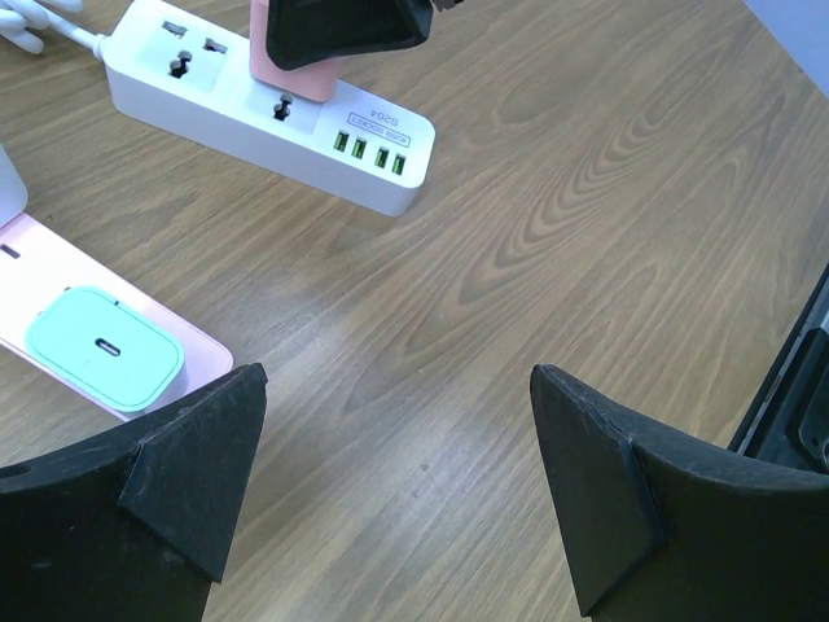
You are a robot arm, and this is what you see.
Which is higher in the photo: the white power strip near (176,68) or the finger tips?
The white power strip near (176,68) is higher in the photo.
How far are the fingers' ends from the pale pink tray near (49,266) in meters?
About 0.147 m.
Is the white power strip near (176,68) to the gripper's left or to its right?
The white power strip near (176,68)? left.
